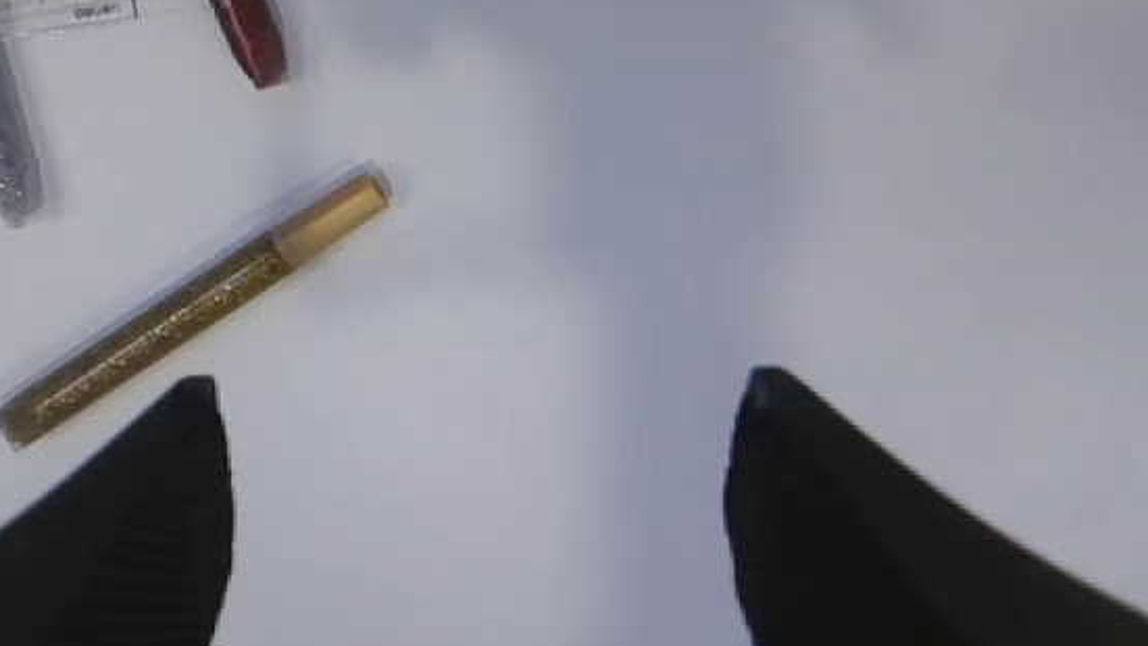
depth reading for the gold pen (centimetres): 28.9
the gold pen aperture needed (centimetres): 1.5
max dimension of the gold pen (centimetres): 13.1
